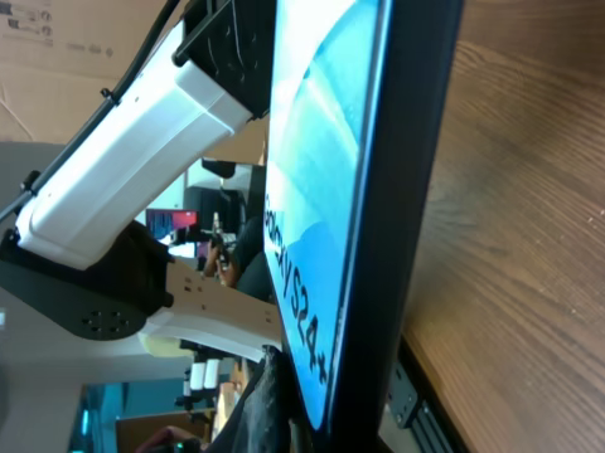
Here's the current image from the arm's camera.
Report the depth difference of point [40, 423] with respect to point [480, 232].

3.17 m

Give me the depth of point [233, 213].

3.55 m

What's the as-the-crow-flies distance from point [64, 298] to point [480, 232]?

0.38 m

